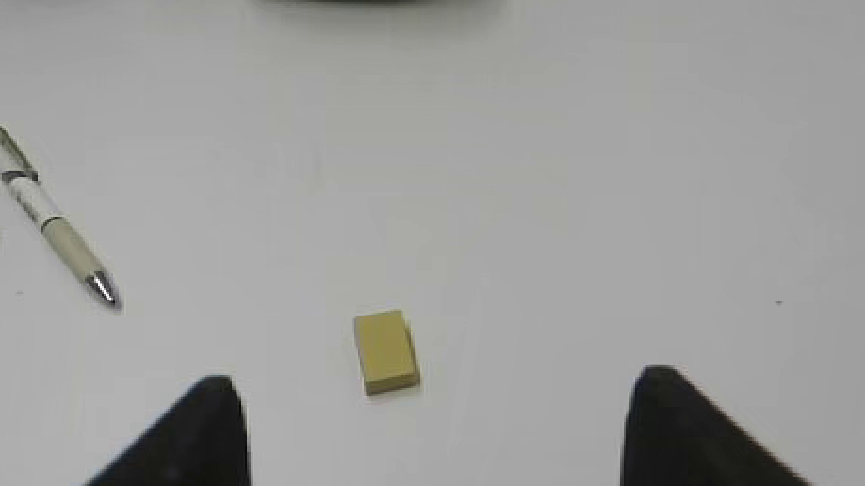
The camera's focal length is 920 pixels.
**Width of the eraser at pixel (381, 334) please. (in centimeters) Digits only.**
2

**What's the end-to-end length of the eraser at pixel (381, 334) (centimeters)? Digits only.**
3

